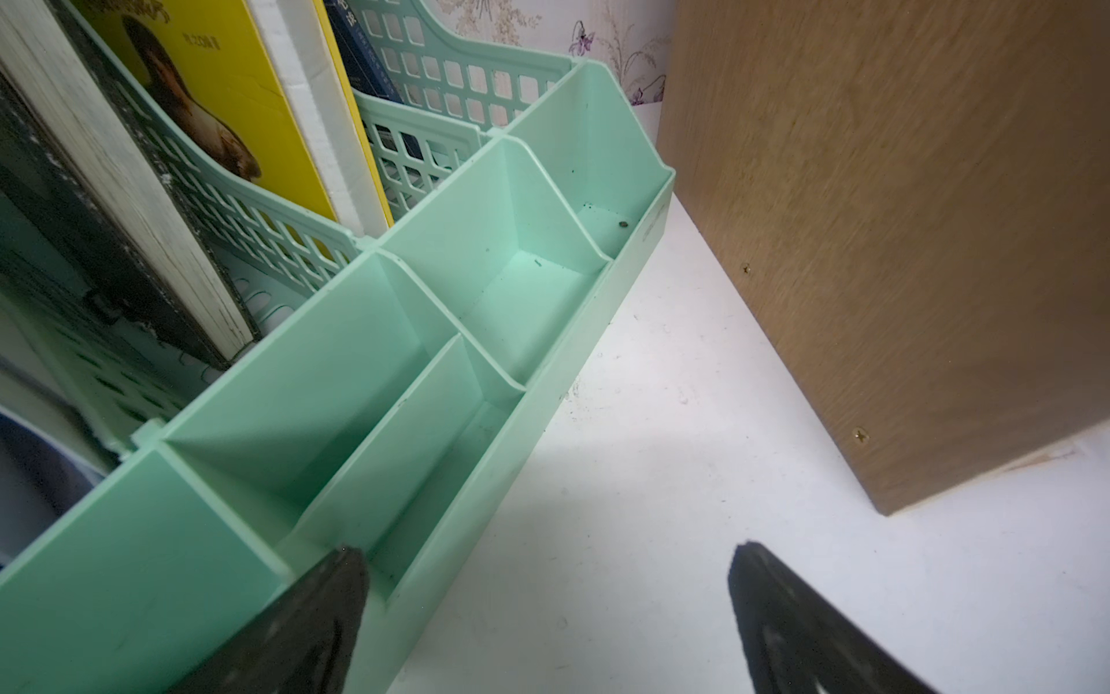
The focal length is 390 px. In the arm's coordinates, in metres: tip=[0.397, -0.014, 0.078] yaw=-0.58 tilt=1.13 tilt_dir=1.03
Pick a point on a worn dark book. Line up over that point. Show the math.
Worn dark book: pixel (87, 179)
Where the gripper would land: (563, 600)
Offset right in the image ≈ -0.179 m
Offset up in the image ≈ 0.123 m
Image right, in the arm's axes = (cos(yaw), sin(yaw)) = (cos(-0.58), sin(-0.58)) = (0.836, -0.548)
Image up, in the arm's axes = (-sin(yaw), cos(yaw)) = (0.548, 0.836)
Move = offset right * image right + offset up * image up = -0.179 * (0.836, -0.548) + 0.123 * (0.548, 0.836) = (-0.082, 0.201) m
Target = tip + move = (0.397, -0.014) + (-0.082, 0.201) = (0.315, 0.187) m
Length of the move = sqrt((-0.082)^2 + 0.201^2) = 0.217 m
Lined up already (within 0.02 m)? 0.217 >= 0.02, so no
